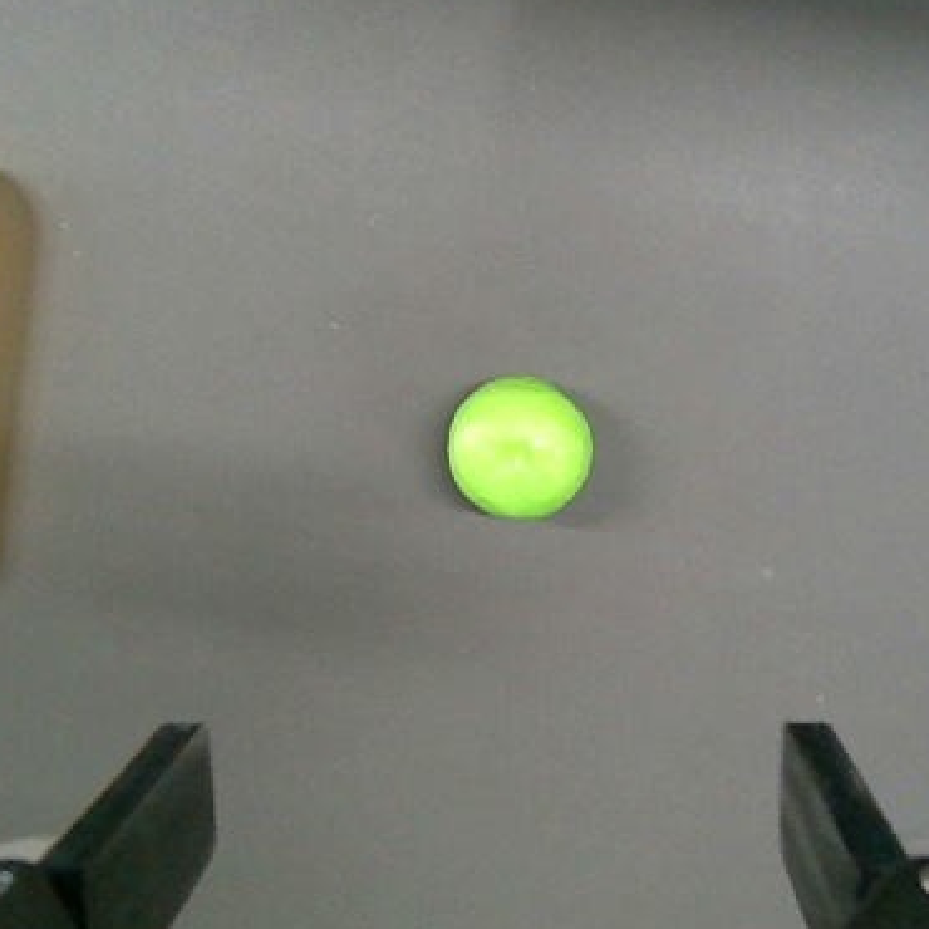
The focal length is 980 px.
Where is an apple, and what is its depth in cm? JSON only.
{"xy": [523, 450], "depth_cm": 49.4}
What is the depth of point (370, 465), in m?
0.572
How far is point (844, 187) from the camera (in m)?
0.538
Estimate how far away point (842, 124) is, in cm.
53.3
